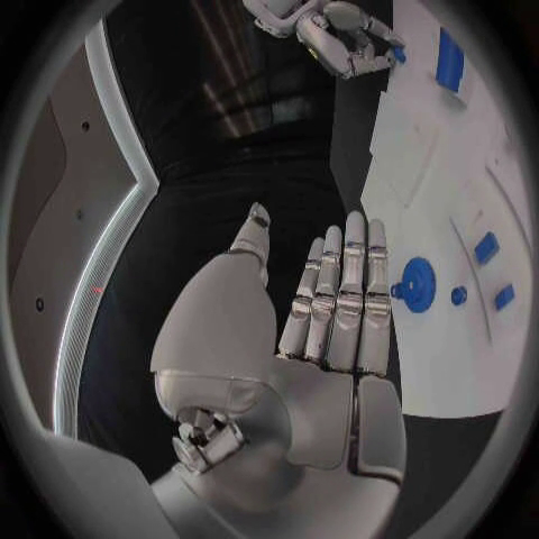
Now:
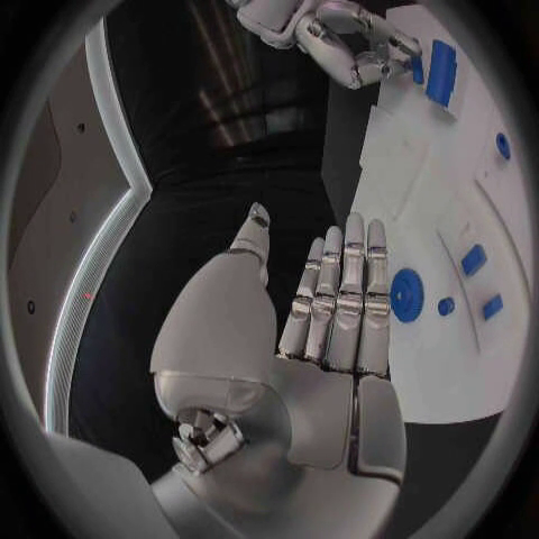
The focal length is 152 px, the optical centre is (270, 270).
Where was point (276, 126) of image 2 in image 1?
[283, 116]
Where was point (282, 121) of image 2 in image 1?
[288, 111]
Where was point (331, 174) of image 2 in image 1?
[340, 163]
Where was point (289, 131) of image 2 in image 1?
[295, 121]
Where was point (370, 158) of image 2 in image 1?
[379, 146]
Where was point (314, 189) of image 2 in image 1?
[323, 179]
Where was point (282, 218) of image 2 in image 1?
[290, 208]
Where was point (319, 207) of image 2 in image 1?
[327, 197]
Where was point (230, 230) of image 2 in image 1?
[238, 221]
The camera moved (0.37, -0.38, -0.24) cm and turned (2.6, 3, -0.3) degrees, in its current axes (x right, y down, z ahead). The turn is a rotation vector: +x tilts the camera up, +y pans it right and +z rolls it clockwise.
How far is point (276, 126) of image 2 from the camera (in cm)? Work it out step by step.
In image 1: (283, 116)
Lens distortion: too large to triangulate
Depth ~ 97.7 cm
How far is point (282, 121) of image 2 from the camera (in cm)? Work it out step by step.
In image 1: (288, 111)
Lens distortion: small
Without the rotation = (288, 111) rotated by (-2.6, -3, 0.3) degrees = (280, 126)
Shift in y = 126 - 121 = 5 px, too small to triangulate
Depth ~ 94.5 cm
